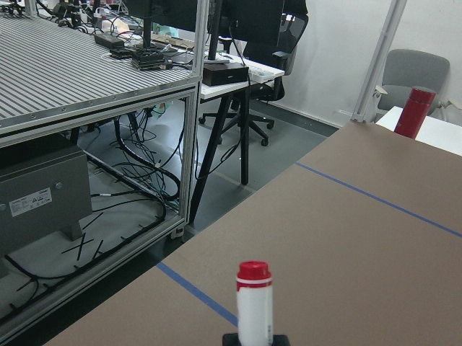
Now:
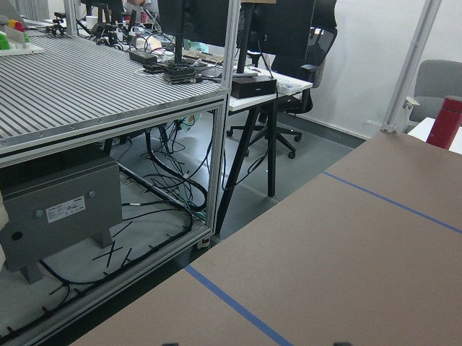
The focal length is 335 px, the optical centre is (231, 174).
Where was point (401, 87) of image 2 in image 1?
[370, 77]
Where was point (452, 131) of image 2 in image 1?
[418, 121]
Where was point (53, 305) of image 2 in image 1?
[22, 302]
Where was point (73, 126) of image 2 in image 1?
[34, 115]
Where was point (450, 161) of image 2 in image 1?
[416, 150]
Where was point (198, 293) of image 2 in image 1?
[170, 291]
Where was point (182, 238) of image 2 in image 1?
[156, 229]
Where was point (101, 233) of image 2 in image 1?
[70, 225]
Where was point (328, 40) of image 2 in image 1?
[299, 26]
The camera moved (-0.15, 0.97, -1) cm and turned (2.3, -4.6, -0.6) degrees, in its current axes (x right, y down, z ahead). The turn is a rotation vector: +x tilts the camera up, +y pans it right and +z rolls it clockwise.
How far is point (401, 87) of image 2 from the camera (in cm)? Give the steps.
Same point in image 1: (370, 77)
Lens distortion: small
Without the rotation = (370, 77) rotated by (-2.3, 4.6, 0.6) degrees = (402, 90)
Shift in y = 90 - 87 = 3 px, too small to triangulate
Depth by eye ~ 91.9 cm
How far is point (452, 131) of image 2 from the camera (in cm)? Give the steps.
Same point in image 1: (418, 121)
Lens distortion: small
Without the rotation = (418, 121) rotated by (-2.3, 4.6, 0.6) degrees = (454, 135)
Shift in y = 135 - 131 = 4 px, too small to triangulate
Depth by eye ~ 94.8 cm
